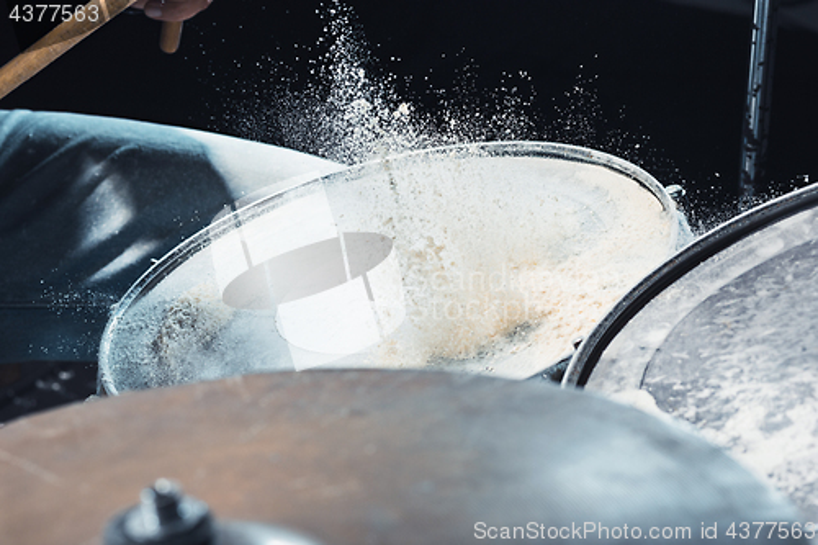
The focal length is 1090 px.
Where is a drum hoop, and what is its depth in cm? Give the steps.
Location: (362, 171)
Edge pixels: (112, 308), (642, 171)
Size in the image = √((642 - 112)² + (308 - 171)²) = 547 px
Physical size ≈ 34.6 cm
Distance from the camera = focal length × physical size / size in the image = 1090 × 34.6 / 547 = 68.9 cm
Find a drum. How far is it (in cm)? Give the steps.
Location: (400, 270)
Edge pixels: (105, 334), (674, 211)
Size in the image = √((674 - 105)² + (334 - 211)²) = 582 px
Physical size ≈ 34.3 cm
Distance from the camera = focal length × physical size / size in the image = 1090 × 34.3 / 582 = 64.2 cm
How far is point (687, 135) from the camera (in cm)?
77.7
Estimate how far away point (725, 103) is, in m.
0.752
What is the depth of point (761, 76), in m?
0.681
